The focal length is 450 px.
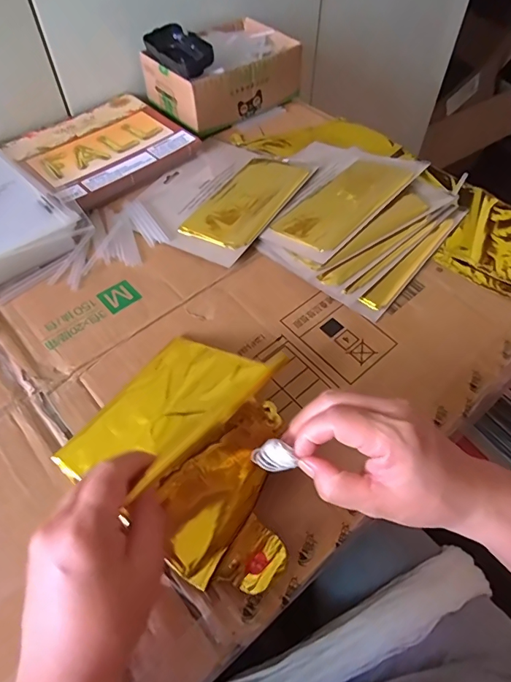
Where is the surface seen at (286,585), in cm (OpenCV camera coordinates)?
(2.1, 16.7, 30.8)

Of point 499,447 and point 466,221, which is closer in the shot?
point 466,221

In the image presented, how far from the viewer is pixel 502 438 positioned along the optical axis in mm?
606

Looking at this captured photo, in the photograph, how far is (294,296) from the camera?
44.2 centimetres

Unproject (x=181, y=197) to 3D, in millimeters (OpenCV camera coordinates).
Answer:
(-86, -166, 522)

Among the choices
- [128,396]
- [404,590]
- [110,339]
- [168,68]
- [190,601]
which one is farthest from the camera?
[168,68]

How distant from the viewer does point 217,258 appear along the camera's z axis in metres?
0.462

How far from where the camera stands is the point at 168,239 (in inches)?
19.05

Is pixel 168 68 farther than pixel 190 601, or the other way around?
pixel 168 68

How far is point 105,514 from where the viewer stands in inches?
9.44

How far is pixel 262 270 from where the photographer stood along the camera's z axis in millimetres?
462

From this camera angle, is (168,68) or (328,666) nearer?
(328,666)

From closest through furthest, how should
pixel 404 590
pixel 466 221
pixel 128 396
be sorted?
pixel 128 396, pixel 404 590, pixel 466 221

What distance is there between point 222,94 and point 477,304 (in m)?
0.408

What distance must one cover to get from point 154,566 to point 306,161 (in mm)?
473

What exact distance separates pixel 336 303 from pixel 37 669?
13.45 inches

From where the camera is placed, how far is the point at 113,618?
228mm

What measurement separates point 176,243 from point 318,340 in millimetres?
188

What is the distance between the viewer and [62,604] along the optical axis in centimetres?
22.4

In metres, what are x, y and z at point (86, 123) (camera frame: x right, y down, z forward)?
(-0.226, -0.291, 0.604)

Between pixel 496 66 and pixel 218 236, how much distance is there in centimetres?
151.2

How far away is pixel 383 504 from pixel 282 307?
21.7 centimetres

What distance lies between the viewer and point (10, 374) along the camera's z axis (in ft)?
1.295
